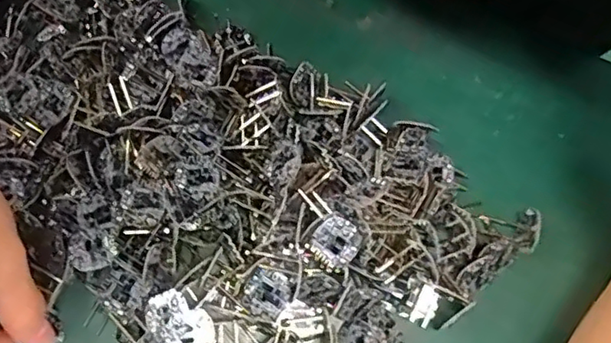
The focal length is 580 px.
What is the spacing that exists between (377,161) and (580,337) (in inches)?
5.04

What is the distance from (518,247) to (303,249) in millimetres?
118

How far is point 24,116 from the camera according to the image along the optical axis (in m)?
0.29

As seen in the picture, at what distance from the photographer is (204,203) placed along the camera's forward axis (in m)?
0.29

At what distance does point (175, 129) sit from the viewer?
30.3cm

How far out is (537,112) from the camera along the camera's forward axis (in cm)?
35.7

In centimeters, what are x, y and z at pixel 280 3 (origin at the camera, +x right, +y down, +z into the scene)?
(-1.5, -10.3, 35.2)

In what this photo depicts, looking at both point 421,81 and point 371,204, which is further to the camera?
point 421,81

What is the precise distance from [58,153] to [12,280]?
8.3cm

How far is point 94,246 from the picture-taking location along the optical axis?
28.0cm

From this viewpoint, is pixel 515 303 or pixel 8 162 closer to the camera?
pixel 8 162

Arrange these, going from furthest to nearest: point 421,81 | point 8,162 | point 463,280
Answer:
point 421,81 > point 463,280 > point 8,162

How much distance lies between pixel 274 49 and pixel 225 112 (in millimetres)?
57

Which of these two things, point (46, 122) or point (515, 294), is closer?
point (46, 122)

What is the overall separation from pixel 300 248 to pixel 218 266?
0.140ft

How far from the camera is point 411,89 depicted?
0.35m

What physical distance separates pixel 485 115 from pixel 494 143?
0.02 m

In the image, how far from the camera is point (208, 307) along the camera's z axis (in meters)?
0.29

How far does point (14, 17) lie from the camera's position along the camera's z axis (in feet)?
1.06

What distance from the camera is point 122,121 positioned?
0.30 metres

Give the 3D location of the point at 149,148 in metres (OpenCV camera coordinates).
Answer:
(-0.077, -0.011, 0.281)

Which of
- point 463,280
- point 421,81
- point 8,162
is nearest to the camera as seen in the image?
point 8,162

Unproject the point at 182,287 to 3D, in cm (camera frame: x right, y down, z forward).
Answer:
(-6.1, 5.8, 28.8)
